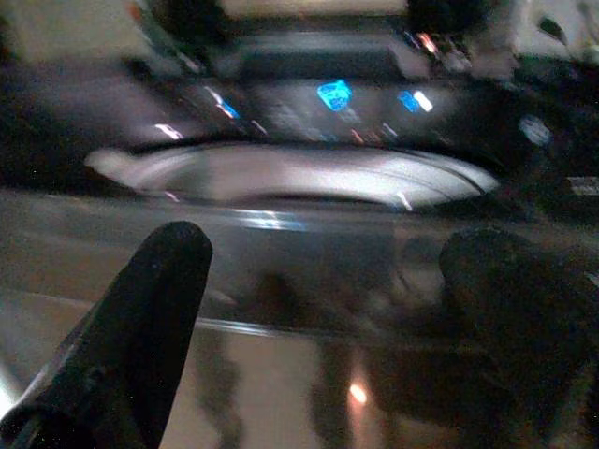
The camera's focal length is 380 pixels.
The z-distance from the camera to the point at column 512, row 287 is 75 millimeters.
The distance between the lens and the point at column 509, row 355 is 71 millimeters.
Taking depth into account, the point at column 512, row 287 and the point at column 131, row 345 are 71 millimeters apart.
